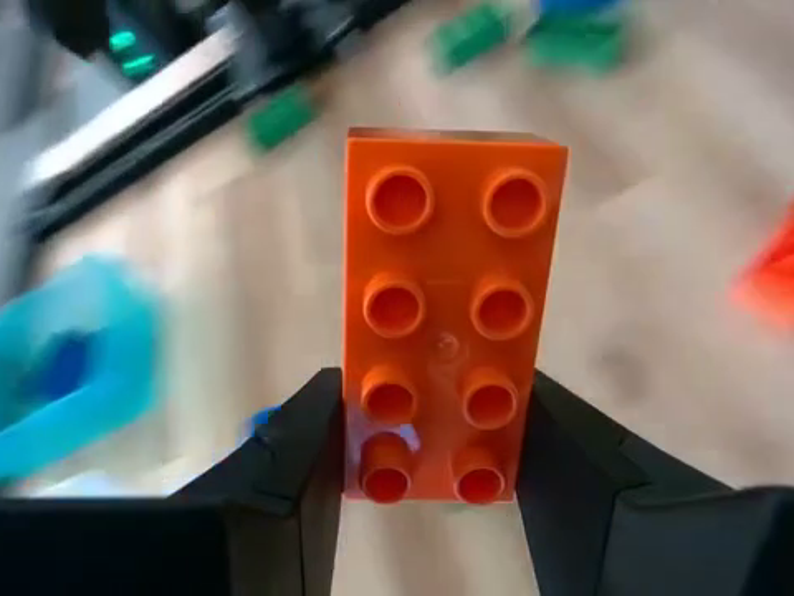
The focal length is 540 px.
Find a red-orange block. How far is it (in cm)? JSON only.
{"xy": [455, 315], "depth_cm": 8.2}
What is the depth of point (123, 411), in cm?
39.0
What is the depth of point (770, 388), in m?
0.234
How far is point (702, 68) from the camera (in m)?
0.321
